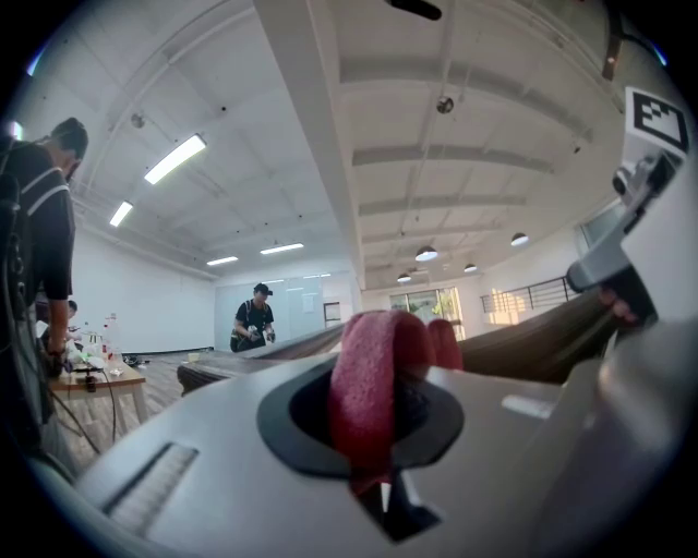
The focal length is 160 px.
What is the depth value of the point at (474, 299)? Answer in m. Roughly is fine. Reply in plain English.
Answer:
The point at (474, 299) has a depth from the camera of 6.8m.
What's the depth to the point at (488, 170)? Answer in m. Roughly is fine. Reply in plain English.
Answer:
The distance from the camera to the point at (488, 170) is 2.8m.
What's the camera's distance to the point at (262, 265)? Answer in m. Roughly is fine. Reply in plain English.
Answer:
The point at (262, 265) lies at roughly 5.2m from the camera.
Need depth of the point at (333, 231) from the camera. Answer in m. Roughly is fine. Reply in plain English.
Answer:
Along the camera's viewing axis, the point at (333, 231) is 4.8m out.
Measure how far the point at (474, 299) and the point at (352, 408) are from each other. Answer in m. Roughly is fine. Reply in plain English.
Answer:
The straight-line distance between the point at (474, 299) and the point at (352, 408) is 9.1m.
